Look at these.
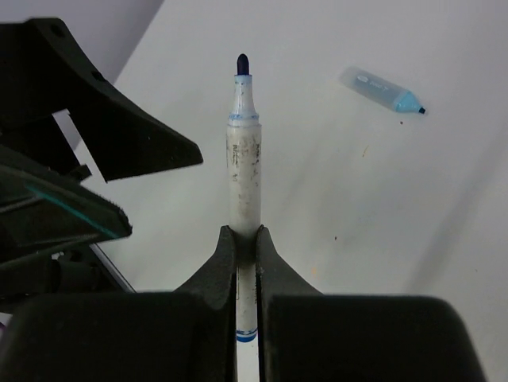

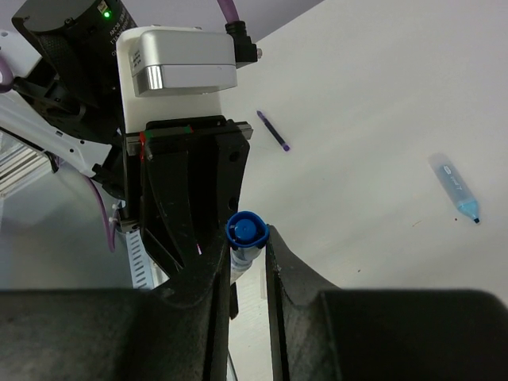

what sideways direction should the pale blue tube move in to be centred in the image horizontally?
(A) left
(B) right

(A)

